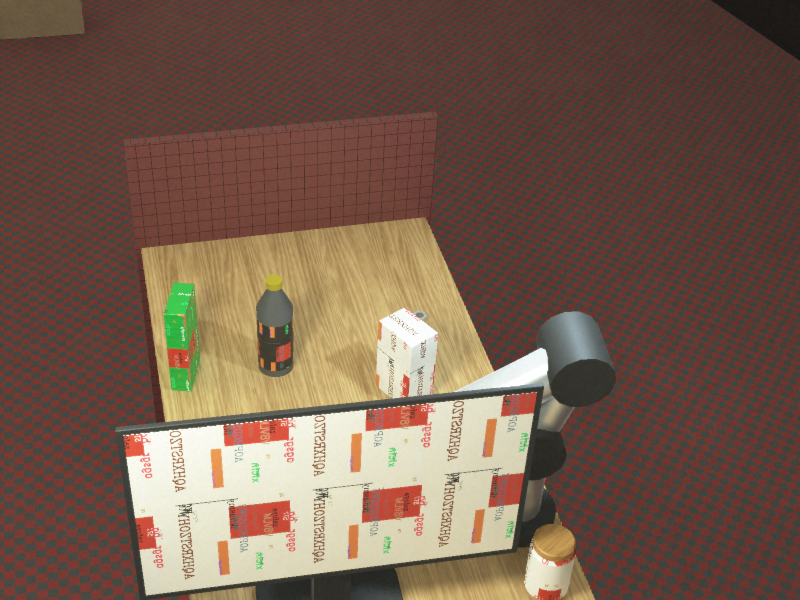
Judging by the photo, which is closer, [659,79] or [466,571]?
[466,571]

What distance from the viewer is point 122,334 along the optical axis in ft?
11.492

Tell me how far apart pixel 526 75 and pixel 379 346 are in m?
2.827

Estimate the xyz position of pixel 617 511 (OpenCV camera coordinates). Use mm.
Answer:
(547, 532, 3073)

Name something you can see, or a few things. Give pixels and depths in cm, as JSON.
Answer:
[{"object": "box", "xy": [405, 355], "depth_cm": 211.6}, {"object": "bottle", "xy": [275, 329], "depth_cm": 217.0}]

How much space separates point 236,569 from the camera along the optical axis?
1.724 m

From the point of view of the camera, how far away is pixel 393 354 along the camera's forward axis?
2145mm

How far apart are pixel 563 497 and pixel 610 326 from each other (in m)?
0.707

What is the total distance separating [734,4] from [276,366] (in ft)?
12.169

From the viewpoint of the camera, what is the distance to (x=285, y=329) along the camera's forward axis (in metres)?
2.179

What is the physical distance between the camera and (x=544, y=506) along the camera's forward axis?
198.6cm

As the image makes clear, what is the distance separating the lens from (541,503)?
1.991m

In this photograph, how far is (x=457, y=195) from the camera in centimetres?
411.9

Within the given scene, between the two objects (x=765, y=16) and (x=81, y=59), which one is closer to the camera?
(x=81, y=59)

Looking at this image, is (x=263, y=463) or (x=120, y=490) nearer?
(x=263, y=463)

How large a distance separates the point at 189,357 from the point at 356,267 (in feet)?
1.567

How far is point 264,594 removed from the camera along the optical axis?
185.8 cm

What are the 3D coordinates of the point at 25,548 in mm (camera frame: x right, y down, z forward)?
(-889, 590, 2901)
